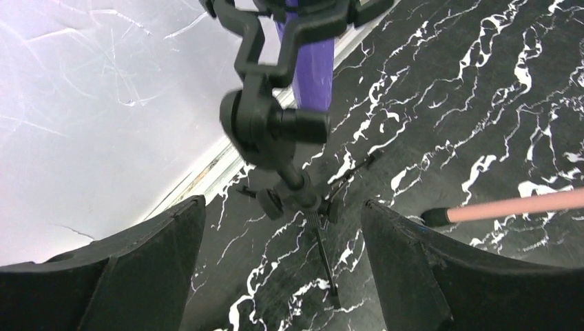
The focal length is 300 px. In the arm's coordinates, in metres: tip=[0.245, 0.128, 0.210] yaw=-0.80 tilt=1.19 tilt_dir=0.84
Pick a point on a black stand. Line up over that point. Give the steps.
Black stand: pixel (264, 127)
Where the gripper would land: (312, 236)
Gap right in the picture ≈ 0.007 m (measured parallel to the ground, though from here the point appears left of the landing spot)
Gap up in the picture ≈ 0.010 m
Picture right, in the arm's axes = (cos(yaw), sin(yaw)) = (cos(-0.80), sin(-0.80)) = (0.697, -0.717)
Picture up, in the arm's axes = (-sin(yaw), cos(yaw)) = (0.717, 0.697)
Move = gap right × picture right + gap up × picture up = 0.007 × (0.697, -0.717) + 0.010 × (0.717, 0.697) = (0.012, 0.002) m
Goal = tip + move = (0.245, 0.128) + (0.012, 0.002) = (0.257, 0.130) m
Distance to move = √(0.012² + 0.002²) = 0.012 m
Already lined up (within 0.02 m)? 0.012 < 0.02, so yes
